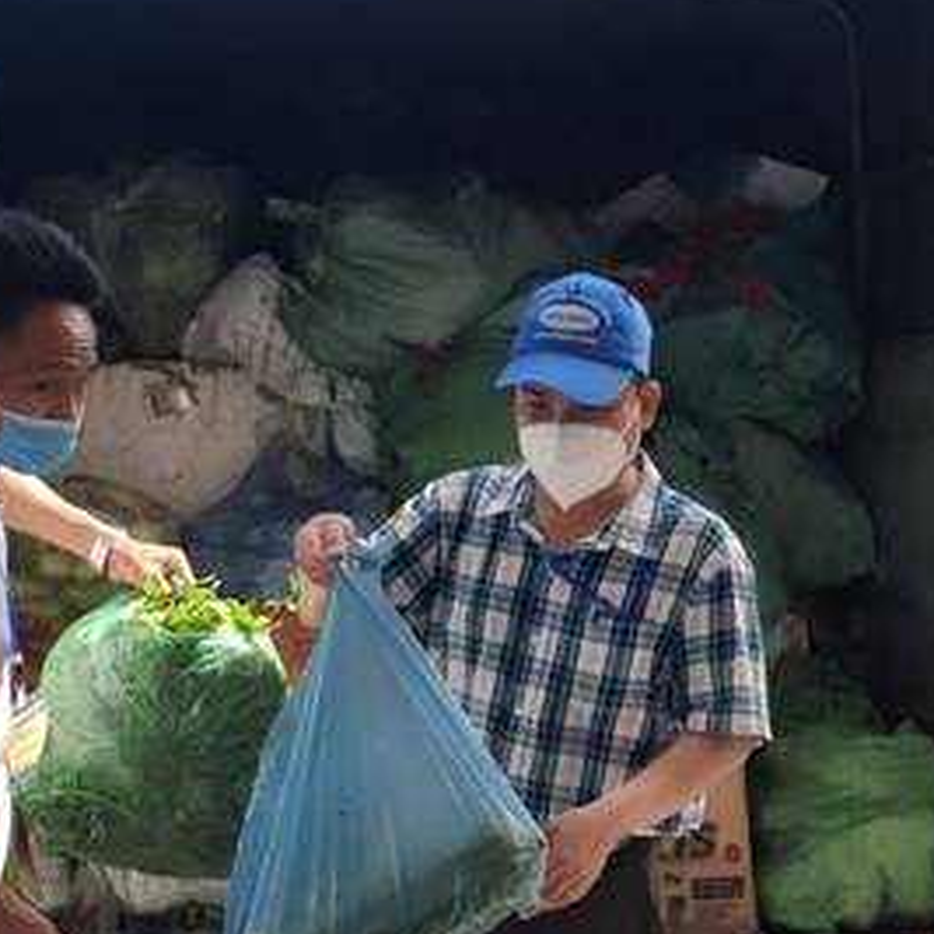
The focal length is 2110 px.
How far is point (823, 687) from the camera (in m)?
4.40
